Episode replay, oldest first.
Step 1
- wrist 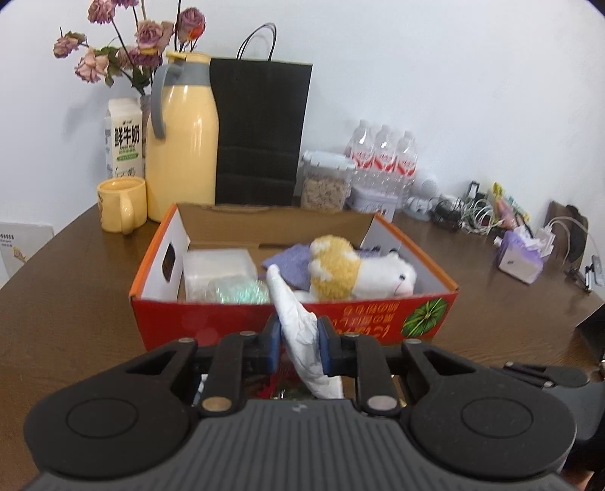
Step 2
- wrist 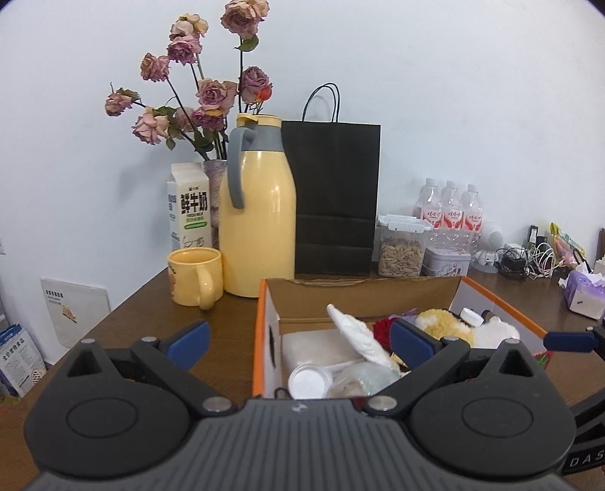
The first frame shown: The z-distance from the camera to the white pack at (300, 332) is 13.3 centimetres.
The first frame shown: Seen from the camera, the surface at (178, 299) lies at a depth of 30.4 centimetres.
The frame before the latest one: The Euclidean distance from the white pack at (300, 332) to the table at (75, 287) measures 33.1 centimetres.
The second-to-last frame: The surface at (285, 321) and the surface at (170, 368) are 7.0 centimetres apart.
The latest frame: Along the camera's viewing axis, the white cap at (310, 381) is 23.2 centimetres out.
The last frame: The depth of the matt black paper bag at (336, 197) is 57.6 centimetres.
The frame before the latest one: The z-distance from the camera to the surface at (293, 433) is 5.0 centimetres.
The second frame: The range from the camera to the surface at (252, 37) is 36.5 centimetres.
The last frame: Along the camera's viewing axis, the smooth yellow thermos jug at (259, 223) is 44.9 centimetres out.
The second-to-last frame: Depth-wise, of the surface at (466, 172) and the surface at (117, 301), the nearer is the surface at (117, 301).
